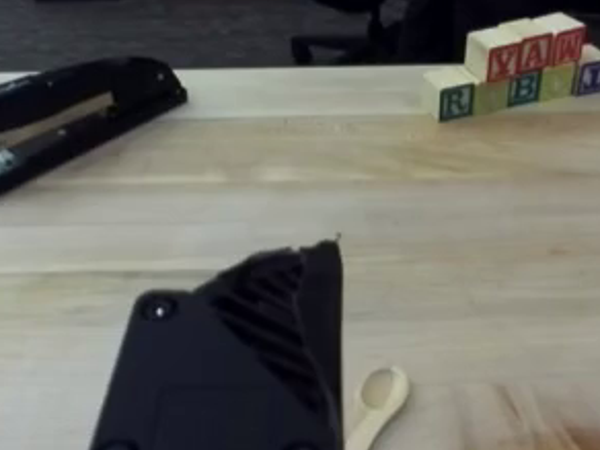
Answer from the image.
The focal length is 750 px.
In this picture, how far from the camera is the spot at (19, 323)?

about 424 mm

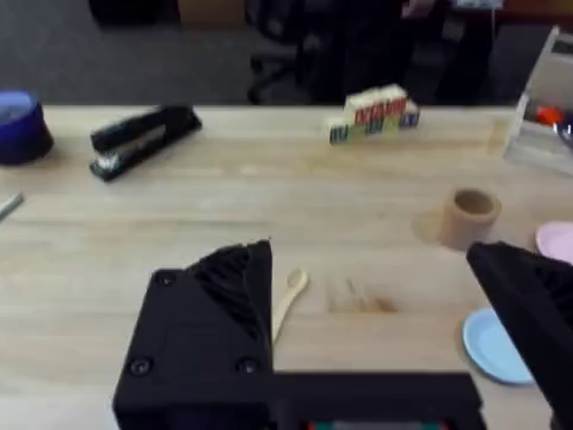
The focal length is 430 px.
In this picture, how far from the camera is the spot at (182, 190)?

about 592 mm

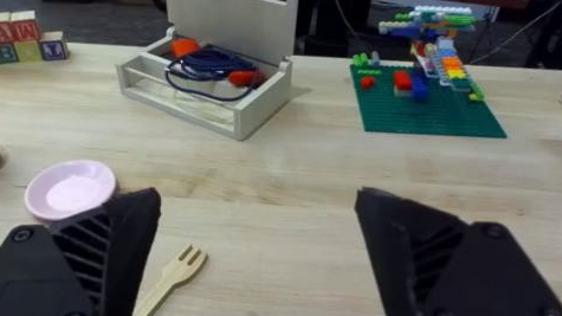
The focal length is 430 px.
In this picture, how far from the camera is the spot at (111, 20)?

about 2863 mm

